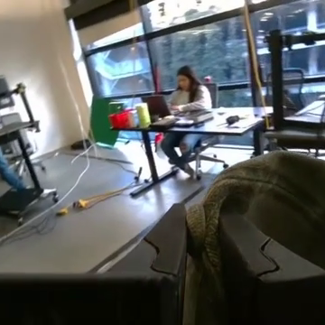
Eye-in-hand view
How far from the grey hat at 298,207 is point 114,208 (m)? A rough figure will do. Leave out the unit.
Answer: 3.2
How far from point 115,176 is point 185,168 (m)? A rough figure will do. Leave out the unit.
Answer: 1.1
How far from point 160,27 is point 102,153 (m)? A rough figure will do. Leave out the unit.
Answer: 2.3
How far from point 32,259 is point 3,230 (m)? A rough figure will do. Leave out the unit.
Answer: 0.9
